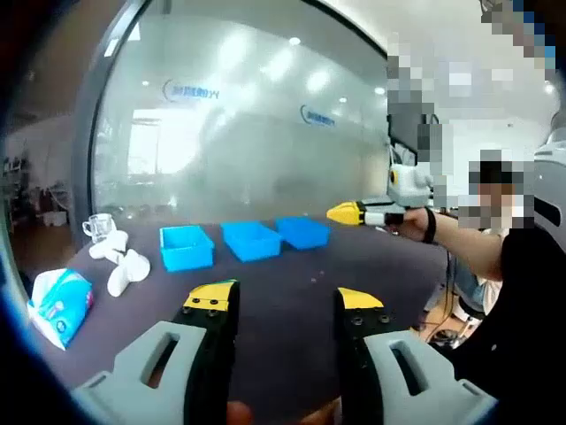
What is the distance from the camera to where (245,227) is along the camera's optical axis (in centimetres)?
57.1

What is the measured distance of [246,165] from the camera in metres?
0.75

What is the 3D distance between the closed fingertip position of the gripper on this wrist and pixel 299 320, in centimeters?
17.9

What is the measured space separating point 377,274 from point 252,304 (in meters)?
0.30

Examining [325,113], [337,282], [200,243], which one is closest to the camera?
[337,282]

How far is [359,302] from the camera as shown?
8.4 centimetres

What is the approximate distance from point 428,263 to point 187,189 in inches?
34.28

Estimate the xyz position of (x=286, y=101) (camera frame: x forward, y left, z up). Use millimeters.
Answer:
(777, 10, 497)

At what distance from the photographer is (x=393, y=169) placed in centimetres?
28.9

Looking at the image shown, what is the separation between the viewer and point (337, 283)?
1.192ft

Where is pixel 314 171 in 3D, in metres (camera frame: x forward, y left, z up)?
(0.937, -0.133, 0.186)

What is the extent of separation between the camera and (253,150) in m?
0.75

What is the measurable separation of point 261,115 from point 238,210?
42.0 centimetres

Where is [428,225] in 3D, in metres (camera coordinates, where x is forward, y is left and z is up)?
(0.262, -0.248, -0.031)

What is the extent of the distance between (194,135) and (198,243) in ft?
1.37

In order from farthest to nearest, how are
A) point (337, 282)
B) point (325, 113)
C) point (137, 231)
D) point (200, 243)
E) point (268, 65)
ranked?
point (325, 113), point (268, 65), point (137, 231), point (200, 243), point (337, 282)

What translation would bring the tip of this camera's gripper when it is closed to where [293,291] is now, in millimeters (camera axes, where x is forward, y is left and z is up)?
(210, -12, -110)

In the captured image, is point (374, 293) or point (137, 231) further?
point (137, 231)

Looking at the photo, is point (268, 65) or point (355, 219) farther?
point (268, 65)

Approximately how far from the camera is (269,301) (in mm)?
300

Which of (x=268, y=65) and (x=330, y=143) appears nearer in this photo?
(x=268, y=65)

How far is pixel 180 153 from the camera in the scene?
60.5 centimetres

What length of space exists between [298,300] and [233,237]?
0.794 ft

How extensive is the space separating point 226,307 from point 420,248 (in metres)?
0.71

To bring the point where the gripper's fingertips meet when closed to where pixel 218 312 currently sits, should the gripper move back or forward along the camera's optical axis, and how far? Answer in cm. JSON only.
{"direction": "back", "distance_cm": 5.0}

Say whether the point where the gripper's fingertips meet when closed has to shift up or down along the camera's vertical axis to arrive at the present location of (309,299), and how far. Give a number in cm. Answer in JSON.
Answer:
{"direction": "down", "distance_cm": 11.5}

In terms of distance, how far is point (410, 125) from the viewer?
2.577 ft
